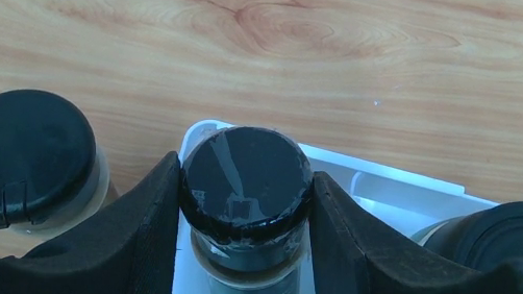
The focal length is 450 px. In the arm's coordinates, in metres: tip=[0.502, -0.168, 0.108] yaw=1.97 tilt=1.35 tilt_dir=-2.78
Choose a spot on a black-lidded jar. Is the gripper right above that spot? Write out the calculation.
Black-lidded jar: pixel (247, 177)
Spot straight below the gripper: (257, 178)
Offset right in the image: about -0.005 m
Offset up in the image: about -0.008 m
Image right, in the arm's axes = (cos(yaw), sin(yaw)) = (cos(1.97), sin(1.97)) = (-0.389, 0.921)
Image up, in the arm's axes = (-sin(yaw), cos(yaw)) = (-0.921, -0.389)
Move = offset right * image right + offset up * image up = -0.005 * (-0.389, 0.921) + (-0.008) * (-0.921, -0.389) = (0.009, -0.001) m
New position = tip + move = (0.502, -0.168) + (0.009, -0.001) = (0.511, -0.169) m
Length of the move = sqrt(0.009^2 + (-0.001)^2) = 0.009 m
Lined up (within 0.02 m)? 0.009 < 0.02, so yes
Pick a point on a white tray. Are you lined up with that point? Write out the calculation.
White tray: pixel (406, 198)
Spot straight below the gripper: (257, 178)
Offset right in the image: about 0.087 m
Offset up in the image: about 0.020 m, after correcting for the viewing angle (in raw pixels, the point is below the landing spot)
Image right, in the arm's axes = (cos(yaw), sin(yaw)) = (cos(1.97), sin(1.97)) = (-0.389, 0.921)
Image up, in the arm's axes = (-sin(yaw), cos(yaw)) = (-0.921, -0.389)
Move = offset right * image right + offset up * image up = 0.087 * (-0.389, 0.921) + 0.020 * (-0.921, -0.389) = (-0.052, 0.072) m
New position = tip + move = (0.502, -0.168) + (-0.052, 0.072) = (0.450, -0.096) m
Length of the move = sqrt((-0.052)^2 + 0.072^2) = 0.089 m
Lined up (within 0.02 m)? 0.089 >= 0.02, so no
